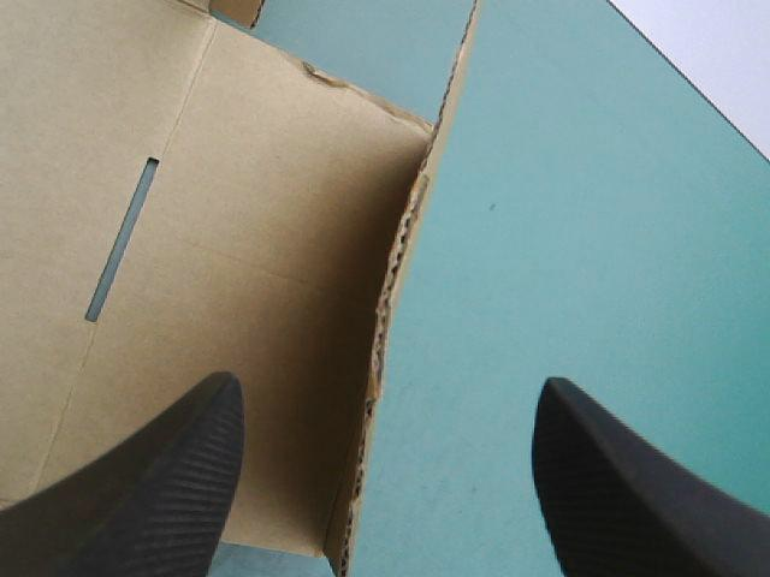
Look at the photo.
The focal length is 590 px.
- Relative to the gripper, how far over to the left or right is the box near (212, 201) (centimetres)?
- 6.5 cm to the left.
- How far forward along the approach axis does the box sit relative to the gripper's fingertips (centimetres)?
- ~11.2 cm.
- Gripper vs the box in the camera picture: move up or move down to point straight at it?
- Up.
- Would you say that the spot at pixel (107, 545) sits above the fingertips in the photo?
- No.
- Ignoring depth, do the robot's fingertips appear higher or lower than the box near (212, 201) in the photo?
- Lower.
